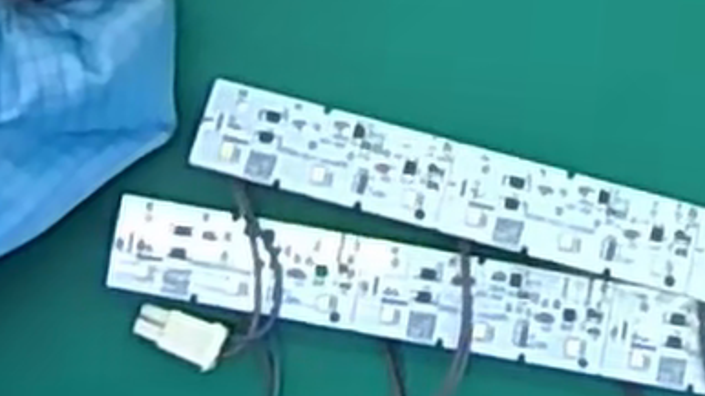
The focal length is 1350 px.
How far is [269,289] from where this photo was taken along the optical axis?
35.1cm

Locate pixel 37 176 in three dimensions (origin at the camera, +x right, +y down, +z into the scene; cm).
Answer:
(-7.6, -0.5, 33.0)

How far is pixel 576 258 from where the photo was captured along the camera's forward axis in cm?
33.8

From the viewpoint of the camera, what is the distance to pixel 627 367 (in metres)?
0.343

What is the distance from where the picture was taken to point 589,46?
345mm

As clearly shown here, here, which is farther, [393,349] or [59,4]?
[393,349]

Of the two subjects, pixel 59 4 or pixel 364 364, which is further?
pixel 364 364

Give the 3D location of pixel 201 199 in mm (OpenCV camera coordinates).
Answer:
(-39, 0, 352)

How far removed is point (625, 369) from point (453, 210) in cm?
6.0

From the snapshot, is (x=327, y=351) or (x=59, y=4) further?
(x=327, y=351)

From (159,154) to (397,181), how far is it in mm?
62

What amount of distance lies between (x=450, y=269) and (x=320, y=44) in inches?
2.63

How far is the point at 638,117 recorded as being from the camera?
347mm

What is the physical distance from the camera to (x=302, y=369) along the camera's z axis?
14.16 inches

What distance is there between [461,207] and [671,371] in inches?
2.68

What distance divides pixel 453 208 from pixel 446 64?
37mm

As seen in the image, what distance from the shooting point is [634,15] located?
34.5cm

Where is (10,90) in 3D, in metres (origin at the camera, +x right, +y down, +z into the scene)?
(-0.075, -0.024, 0.301)

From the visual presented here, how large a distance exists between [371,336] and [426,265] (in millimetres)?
24

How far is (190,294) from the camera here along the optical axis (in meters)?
0.353

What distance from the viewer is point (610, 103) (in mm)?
346
